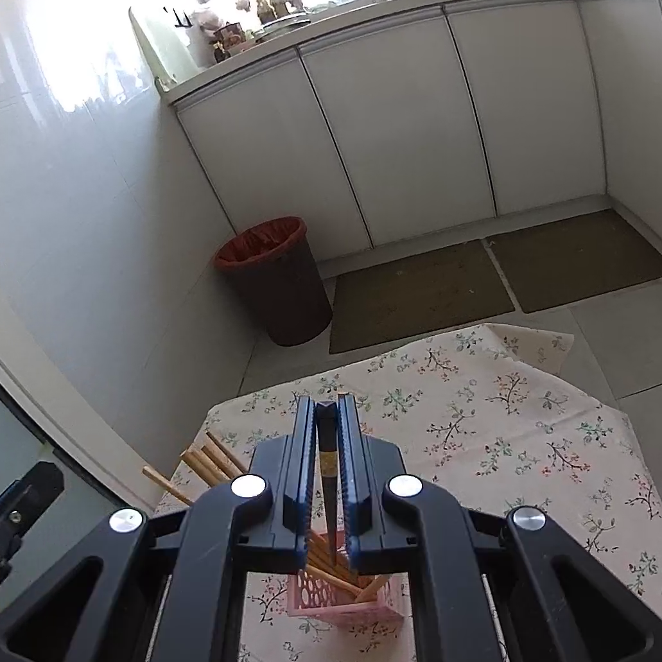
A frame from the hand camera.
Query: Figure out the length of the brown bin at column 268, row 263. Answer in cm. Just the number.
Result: 36.7
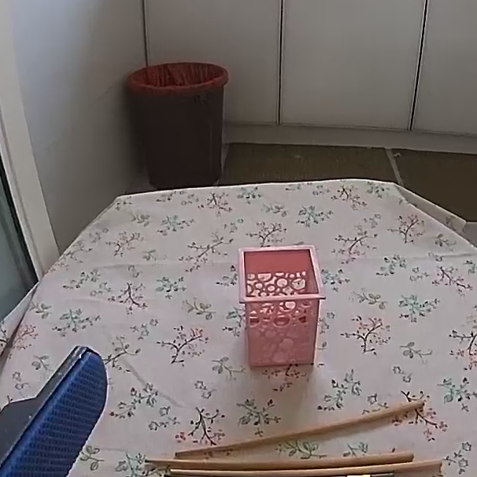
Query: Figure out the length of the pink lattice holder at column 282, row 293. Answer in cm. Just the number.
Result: 11.0
